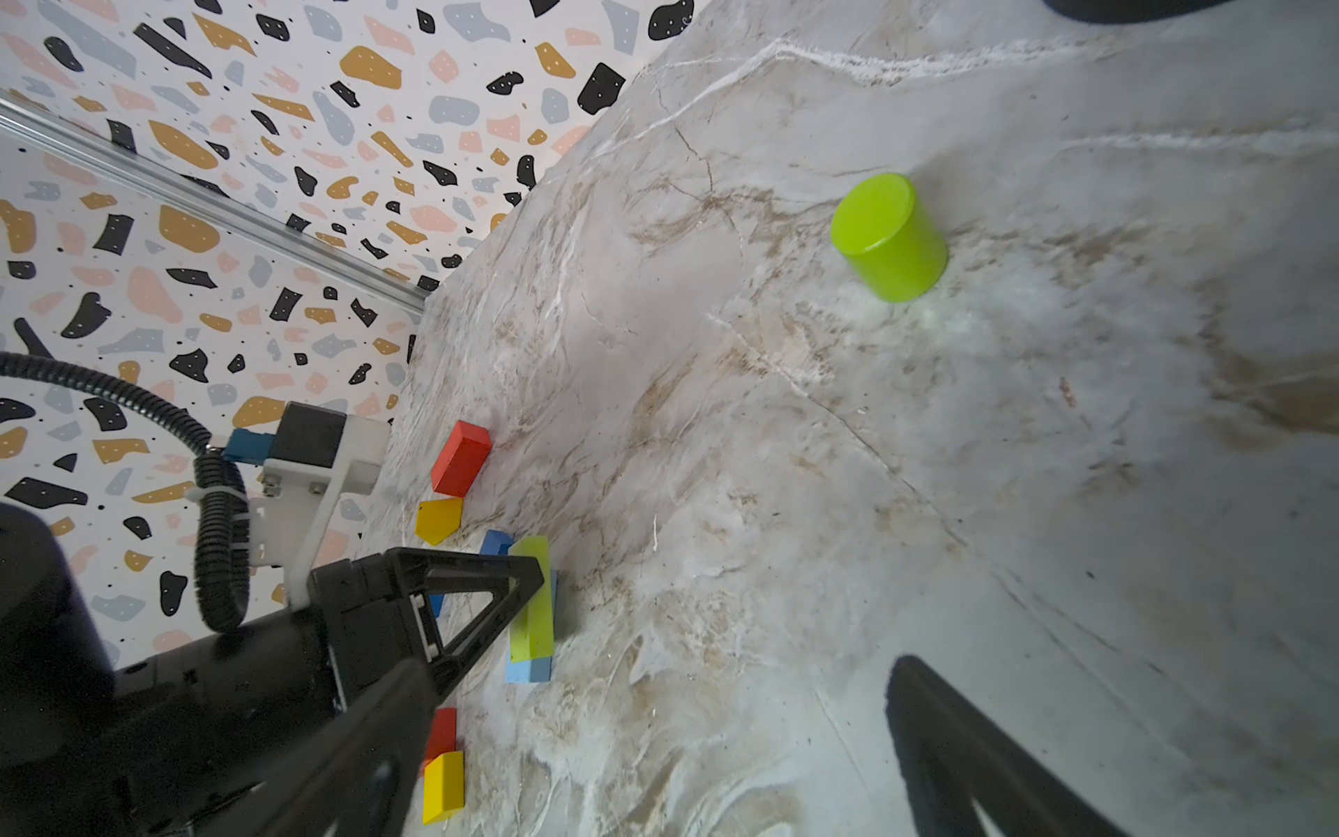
(1) Suppose someone insists the green cylinder at pixel (886, 236) is not farther from the camera than the small yellow cube at pixel (443, 774). Are they wrong or right?
Solution: right
(2) Stretching a string straight from the camera to each, which of the small yellow cube at pixel (443, 774) or the green cylinder at pixel (886, 236) needs less string?
Solution: the green cylinder
(3) From which side of the photo should a sideways-moving cover start so that the small yellow cube at pixel (443, 774) stays visible longer than the green cylinder at pixel (886, 236), left or right?
Solution: right
(4) If someone who confuses left with right were asked to point at the object on the left here, which would they point at, the small yellow cube at pixel (443, 774) or the green cylinder at pixel (886, 236)?
Solution: the green cylinder
